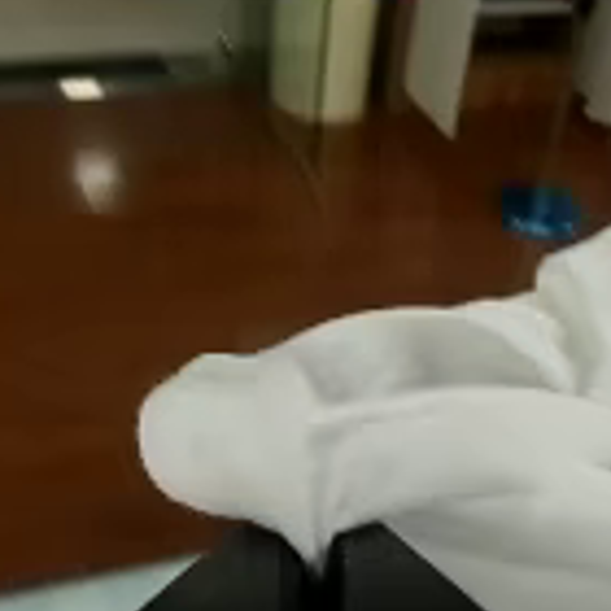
Does point (569, 85) fall at a range of less than 150 centimeters from the camera?

no

Does point (517, 102) fall at a range of less than 700 centimeters from the camera?

yes

Does point (473, 133) fall at a range of less than 700 centimeters from the camera?

yes

Does point (325, 233) fall at a range of less than 100 centimeters from the camera?

no

Does point (76, 473) fall at a range of less than 390 centimeters from the camera?

yes

Does point (41, 538) fall at a range of less than 390 centimeters from the camera?

yes

From where this photo was taken, how far away is point (80, 447)?

It's roughly 178 centimeters from the lens.

